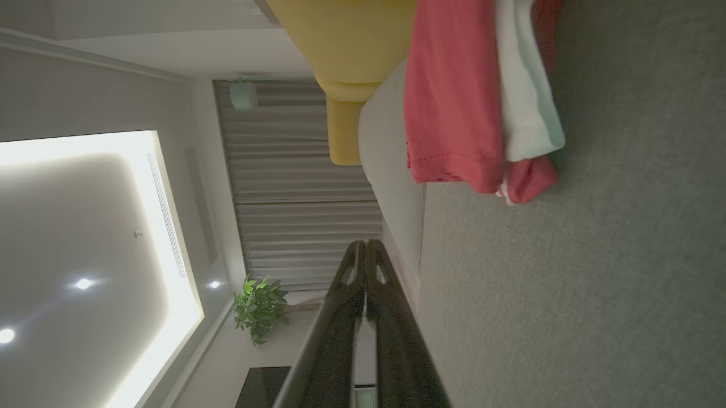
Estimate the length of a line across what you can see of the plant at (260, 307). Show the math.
Real size ≈ 76.4 cm
Edge pixels: (236, 326), (283, 290)
Size in pixels = √((283 - 236)² + (326 - 290)²) = 59 px
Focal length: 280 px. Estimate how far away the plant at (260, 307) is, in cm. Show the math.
Distance from the camera = focal length · real size / size in pixels = 280 · 76.4 / 59 = 362.6 cm
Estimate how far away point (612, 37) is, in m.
0.115
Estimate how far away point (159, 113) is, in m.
2.804
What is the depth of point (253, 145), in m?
3.639
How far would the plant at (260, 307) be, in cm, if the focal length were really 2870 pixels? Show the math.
Distance from the camera = focal length · real size / size in pixels = 2870 · 76.4 / 59 = 3716.4 cm
